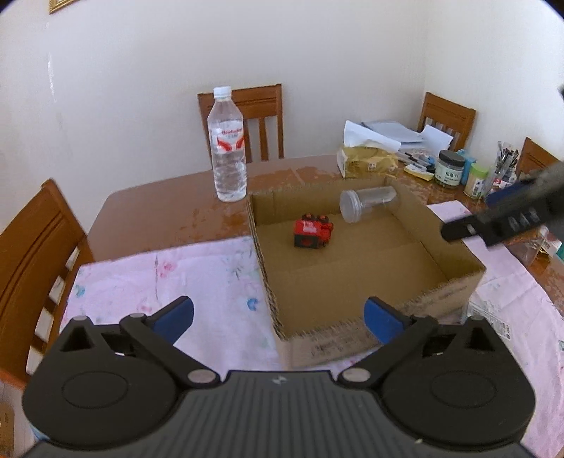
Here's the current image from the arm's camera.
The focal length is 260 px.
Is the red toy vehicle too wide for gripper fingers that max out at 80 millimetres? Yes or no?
no
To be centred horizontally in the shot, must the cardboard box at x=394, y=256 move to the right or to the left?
left
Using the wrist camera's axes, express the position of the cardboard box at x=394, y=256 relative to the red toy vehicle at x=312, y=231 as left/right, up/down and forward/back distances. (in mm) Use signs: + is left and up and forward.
[-118, -36, -10]
